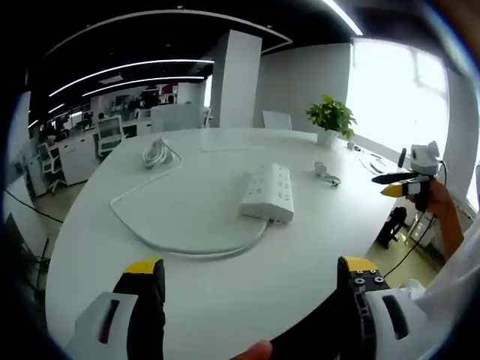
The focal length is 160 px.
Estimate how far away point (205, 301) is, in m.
0.132
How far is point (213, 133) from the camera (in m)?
0.907
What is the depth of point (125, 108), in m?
3.490
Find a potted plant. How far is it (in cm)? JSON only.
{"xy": [332, 116], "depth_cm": 83.8}
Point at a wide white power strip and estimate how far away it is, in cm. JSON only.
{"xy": [267, 199], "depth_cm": 26.7}
